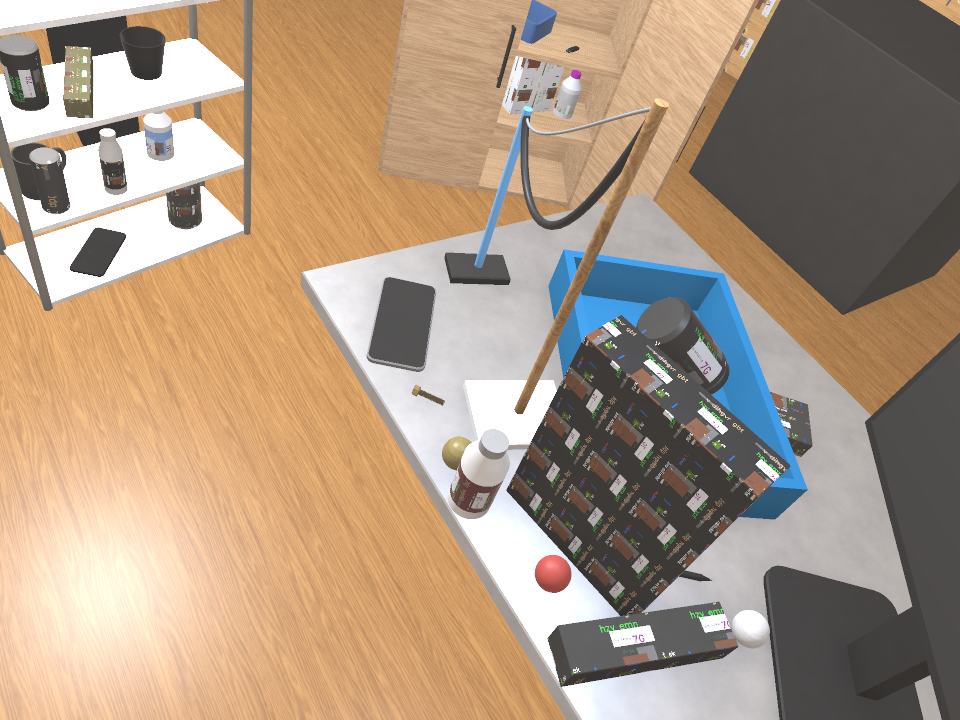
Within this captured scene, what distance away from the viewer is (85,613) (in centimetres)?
128.4

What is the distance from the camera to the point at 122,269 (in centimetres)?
178.2

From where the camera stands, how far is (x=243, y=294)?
1.84 m

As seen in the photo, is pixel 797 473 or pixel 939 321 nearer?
pixel 797 473

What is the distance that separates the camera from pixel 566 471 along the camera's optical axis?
2.554ft

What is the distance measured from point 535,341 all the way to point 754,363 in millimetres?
302

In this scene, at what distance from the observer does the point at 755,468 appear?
2.038 feet

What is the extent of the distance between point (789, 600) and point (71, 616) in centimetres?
115.1

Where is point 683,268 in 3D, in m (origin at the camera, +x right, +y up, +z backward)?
(0.308, 0.139, -1.123)

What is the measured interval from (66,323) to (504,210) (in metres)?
1.26

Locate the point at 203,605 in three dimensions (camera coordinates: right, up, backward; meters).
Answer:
(-0.499, -0.443, -1.338)

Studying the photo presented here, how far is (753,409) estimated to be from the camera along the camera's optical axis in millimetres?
999

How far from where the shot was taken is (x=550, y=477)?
0.80 m

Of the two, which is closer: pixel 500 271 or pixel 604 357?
pixel 604 357

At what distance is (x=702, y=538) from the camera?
0.67 metres

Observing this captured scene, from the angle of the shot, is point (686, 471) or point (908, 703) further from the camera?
point (908, 703)

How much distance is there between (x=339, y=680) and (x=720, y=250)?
1.80 metres

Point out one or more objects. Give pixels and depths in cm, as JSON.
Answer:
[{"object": "box", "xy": [637, 467], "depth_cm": 69.5}]
